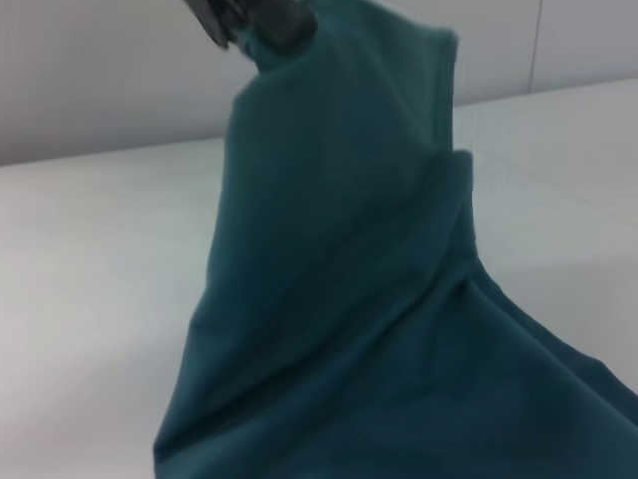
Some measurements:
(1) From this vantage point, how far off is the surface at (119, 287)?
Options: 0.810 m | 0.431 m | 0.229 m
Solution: 0.431 m
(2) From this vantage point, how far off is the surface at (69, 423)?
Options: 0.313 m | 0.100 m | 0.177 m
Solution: 0.313 m
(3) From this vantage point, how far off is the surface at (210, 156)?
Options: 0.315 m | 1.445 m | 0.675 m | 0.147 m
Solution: 0.675 m
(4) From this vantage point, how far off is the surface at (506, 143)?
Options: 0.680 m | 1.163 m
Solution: 0.680 m
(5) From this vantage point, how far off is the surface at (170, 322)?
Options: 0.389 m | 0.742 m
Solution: 0.389 m
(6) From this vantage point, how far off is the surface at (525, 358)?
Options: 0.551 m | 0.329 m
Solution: 0.329 m
